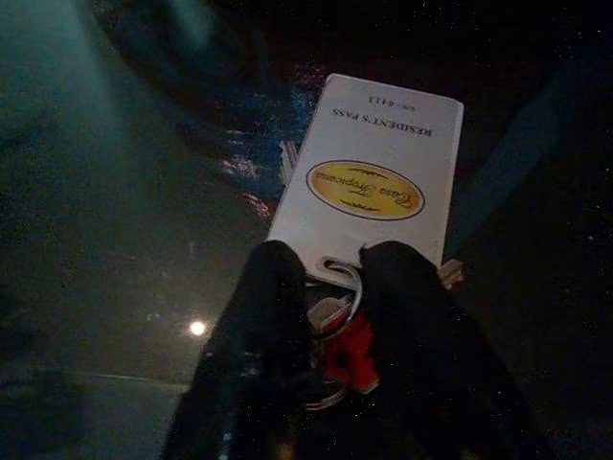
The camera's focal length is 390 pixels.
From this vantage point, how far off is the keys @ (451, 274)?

12.1 cm

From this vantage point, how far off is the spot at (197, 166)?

13.8 cm

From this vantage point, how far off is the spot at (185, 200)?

13.0 cm

